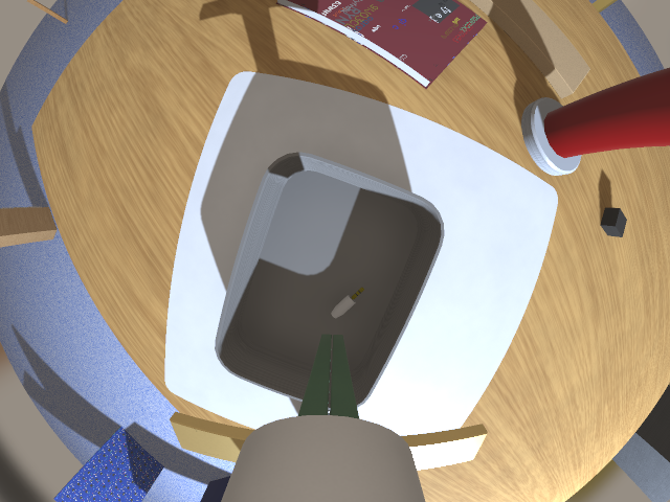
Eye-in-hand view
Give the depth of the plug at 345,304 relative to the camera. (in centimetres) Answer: 22.6 centimetres
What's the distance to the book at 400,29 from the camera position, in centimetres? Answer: 18.9 centimetres
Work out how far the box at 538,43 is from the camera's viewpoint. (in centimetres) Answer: 17.3 centimetres
